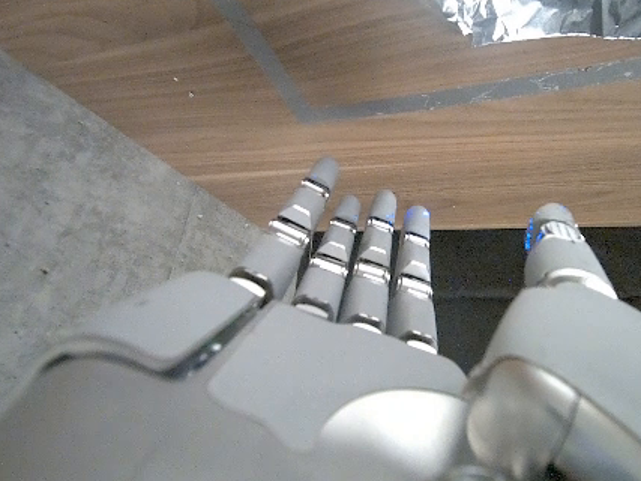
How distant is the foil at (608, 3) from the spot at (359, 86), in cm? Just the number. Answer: 17
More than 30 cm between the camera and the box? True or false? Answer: Not in this picture
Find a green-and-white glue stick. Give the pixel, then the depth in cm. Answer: Green-and-white glue stick not found
